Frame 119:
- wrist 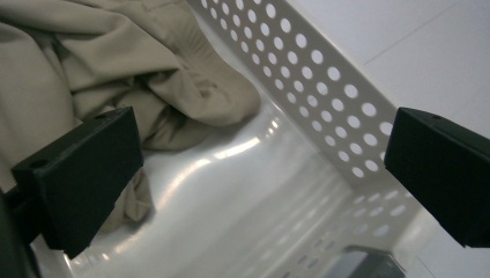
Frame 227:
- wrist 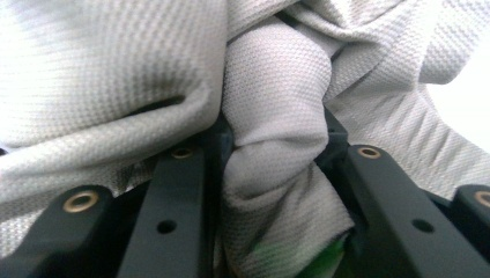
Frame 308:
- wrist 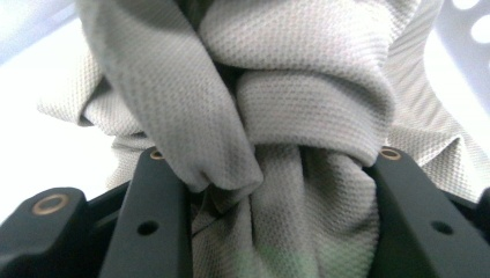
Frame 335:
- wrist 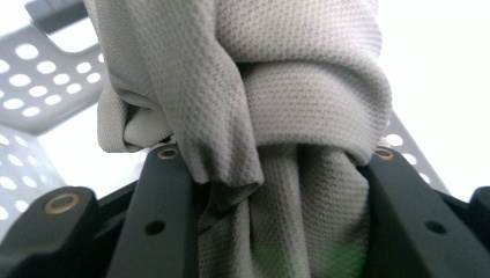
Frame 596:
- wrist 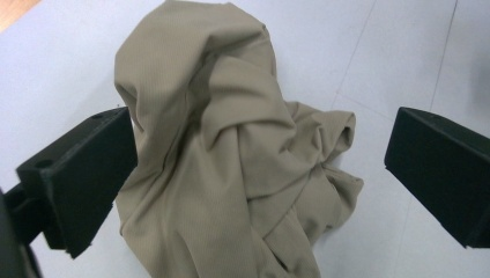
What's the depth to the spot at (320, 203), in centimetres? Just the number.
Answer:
16.5
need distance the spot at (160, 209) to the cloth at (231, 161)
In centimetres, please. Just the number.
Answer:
5.9
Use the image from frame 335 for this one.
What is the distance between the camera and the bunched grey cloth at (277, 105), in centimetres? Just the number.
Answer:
6.0
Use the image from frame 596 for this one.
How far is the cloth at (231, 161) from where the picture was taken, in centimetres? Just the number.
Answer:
13.8
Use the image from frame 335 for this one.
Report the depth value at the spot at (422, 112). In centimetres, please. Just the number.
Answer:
25.2
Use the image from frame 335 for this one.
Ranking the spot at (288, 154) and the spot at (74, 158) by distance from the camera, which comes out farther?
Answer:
spot at (74, 158)
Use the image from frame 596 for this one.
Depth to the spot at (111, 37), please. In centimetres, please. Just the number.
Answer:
24.0
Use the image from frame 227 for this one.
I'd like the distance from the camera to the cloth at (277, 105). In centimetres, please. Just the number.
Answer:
7.4
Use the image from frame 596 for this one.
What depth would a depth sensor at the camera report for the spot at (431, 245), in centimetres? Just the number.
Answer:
20.2
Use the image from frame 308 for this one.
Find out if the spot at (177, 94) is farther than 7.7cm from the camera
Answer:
no
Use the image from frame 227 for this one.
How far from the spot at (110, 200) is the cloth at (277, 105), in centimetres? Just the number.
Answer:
5.2
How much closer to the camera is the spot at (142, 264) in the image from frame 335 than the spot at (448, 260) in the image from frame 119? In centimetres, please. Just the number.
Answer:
14.4
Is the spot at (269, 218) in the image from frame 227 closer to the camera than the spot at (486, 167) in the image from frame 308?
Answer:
yes
